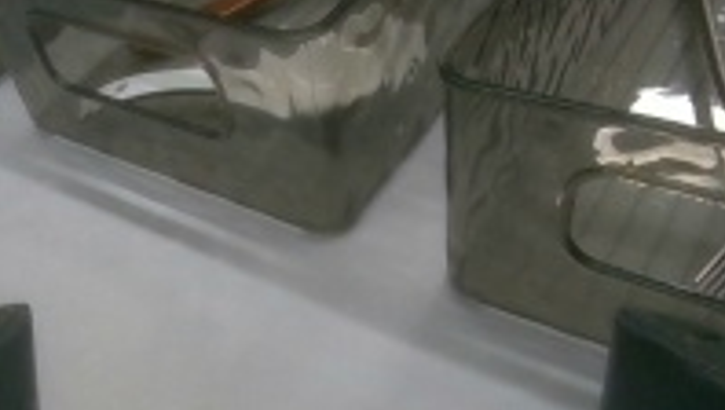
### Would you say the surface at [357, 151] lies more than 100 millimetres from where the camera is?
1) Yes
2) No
1

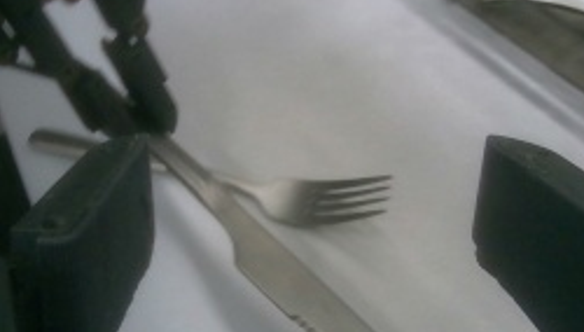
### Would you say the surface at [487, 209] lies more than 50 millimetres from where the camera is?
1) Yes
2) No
1

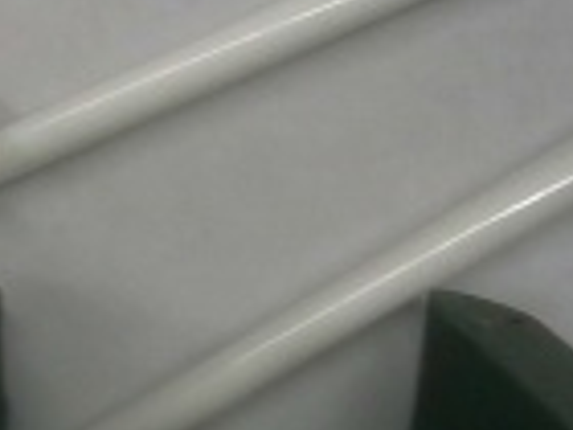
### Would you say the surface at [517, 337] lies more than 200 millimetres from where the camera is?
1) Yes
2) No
2

